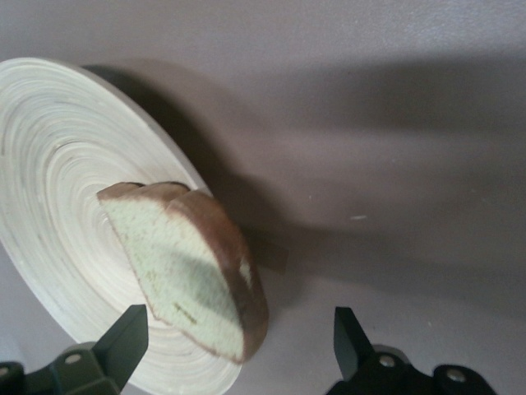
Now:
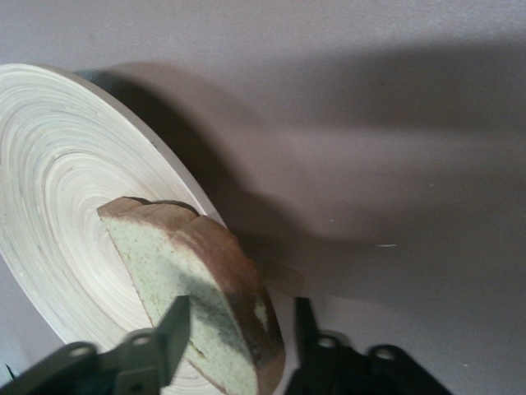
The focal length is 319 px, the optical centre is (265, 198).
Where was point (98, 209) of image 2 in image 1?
[97, 193]
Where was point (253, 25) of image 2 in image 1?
[238, 23]
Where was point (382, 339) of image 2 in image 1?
[358, 306]
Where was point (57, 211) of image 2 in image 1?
[57, 199]
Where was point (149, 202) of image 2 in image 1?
[146, 185]
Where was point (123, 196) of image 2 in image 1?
[121, 181]
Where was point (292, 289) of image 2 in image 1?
[277, 264]
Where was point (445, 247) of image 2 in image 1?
[408, 217]
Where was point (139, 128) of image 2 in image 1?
[137, 114]
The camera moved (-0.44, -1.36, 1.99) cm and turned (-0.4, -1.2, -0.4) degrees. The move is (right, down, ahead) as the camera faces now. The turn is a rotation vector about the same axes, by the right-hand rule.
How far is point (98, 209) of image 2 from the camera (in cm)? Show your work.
Same point in image 1: (97, 193)
Lens distortion: small
Without the rotation = (97, 193) rotated by (0.4, 1.2, 0.4) degrees = (105, 190)
Parallax in y = 190 - 209 = -19 px
Pixels from centre = 190 - 198 = -8 px
Depth = (focal length × move down - pixels from centre × move ahead) / parallax = (319 × (-1.36) - (-8) × 1.99) / (-19) = (-433.84 - (-15.92)) / (-19) = -417.92 / (-19) = 22.0 cm
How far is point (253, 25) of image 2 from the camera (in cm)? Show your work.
Same point in image 1: (238, 23)
Lens distortion: small
Without the rotation = (238, 23) rotated by (0.4, 1.2, 0.4) degrees = (246, 20)
Parallax in x = 246 - 253 = -7 px, too small to triangulate
Depth by eye ≈ 15.0 cm
